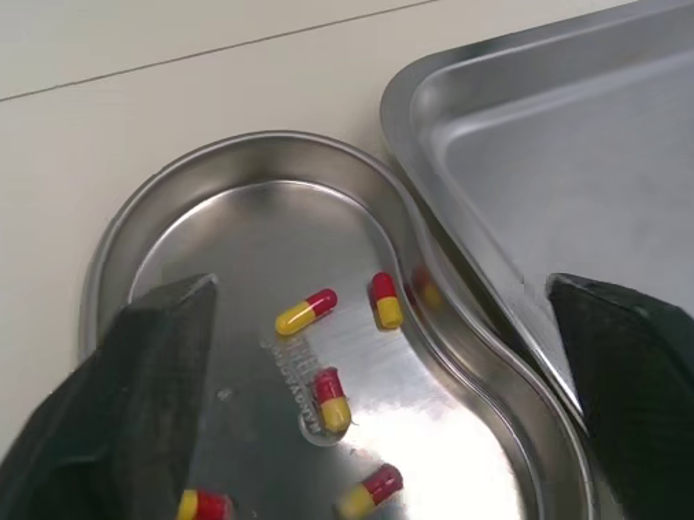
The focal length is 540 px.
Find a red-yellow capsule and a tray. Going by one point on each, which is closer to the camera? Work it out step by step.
Red-yellow capsule: pixel (320, 302), depth ≈ 18.5 cm
Tray: pixel (290, 216), depth ≈ 20.7 cm
Depths: 18.5 < 20.7
Closer: red-yellow capsule
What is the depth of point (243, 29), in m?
0.278
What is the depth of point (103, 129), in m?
0.232
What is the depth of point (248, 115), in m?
0.242
